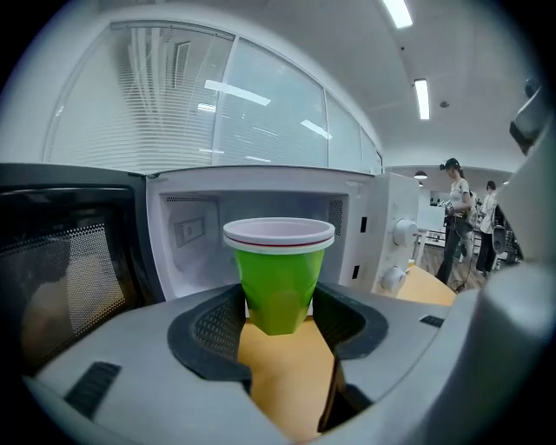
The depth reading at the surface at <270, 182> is 172 mm.
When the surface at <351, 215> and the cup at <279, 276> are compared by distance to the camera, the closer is the cup at <279, 276>.
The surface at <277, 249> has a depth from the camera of 62 mm.
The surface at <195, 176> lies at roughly 162 mm from the camera.
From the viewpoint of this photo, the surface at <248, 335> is 183 mm away.
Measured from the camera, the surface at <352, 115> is 1685 mm away.
